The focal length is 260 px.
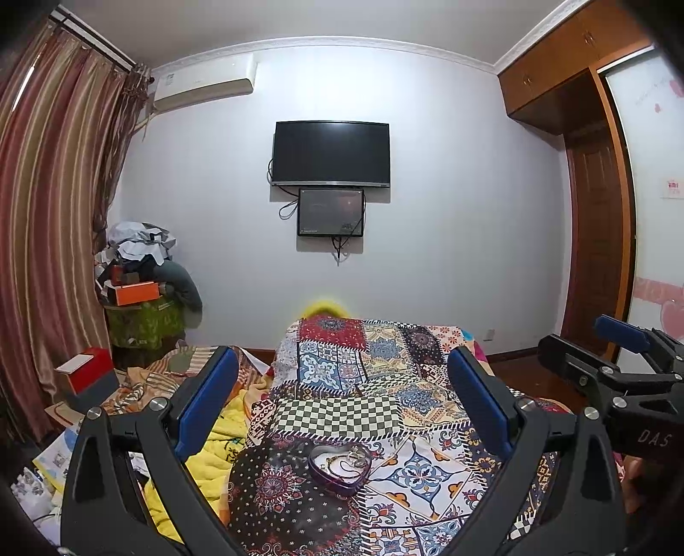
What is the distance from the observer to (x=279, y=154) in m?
1.481

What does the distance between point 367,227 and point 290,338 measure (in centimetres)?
97.1

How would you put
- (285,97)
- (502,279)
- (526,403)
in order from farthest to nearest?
1. (502,279)
2. (285,97)
3. (526,403)

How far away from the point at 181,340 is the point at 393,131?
2.036 metres

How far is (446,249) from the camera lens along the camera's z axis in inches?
66.01

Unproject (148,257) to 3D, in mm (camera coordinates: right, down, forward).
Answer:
(-1149, -107, 1234)

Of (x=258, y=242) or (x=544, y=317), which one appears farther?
(x=544, y=317)

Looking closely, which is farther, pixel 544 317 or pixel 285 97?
pixel 544 317

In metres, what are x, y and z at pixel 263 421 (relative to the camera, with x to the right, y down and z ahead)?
(-0.171, 0.315, 0.488)

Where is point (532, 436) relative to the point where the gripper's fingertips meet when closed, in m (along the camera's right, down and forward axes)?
(0.062, 0.018, -0.074)

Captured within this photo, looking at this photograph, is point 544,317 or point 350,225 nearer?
point 350,225

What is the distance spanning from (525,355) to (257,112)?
2.886 metres

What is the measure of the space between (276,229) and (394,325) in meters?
0.982

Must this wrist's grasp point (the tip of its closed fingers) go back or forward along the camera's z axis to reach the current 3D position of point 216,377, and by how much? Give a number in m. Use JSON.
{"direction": "back", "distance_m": 0.036}

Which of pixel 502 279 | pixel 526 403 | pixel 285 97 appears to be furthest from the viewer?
pixel 502 279

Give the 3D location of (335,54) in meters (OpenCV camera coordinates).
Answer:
(-0.059, -1.656, 1.448)

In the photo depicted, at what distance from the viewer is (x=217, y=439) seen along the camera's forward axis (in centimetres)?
42.8

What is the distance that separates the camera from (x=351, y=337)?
3.034 ft

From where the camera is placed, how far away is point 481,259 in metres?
1.701

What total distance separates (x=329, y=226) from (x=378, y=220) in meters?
0.319

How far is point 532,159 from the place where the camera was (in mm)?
1618

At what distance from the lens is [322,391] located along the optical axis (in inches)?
26.02

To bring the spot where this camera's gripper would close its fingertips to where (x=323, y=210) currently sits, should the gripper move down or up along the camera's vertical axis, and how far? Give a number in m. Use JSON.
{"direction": "up", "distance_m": 0.423}

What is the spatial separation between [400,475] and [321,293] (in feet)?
4.553

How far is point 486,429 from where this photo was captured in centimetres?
8.3

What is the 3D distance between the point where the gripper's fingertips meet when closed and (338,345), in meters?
0.764

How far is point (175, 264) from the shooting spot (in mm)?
1396
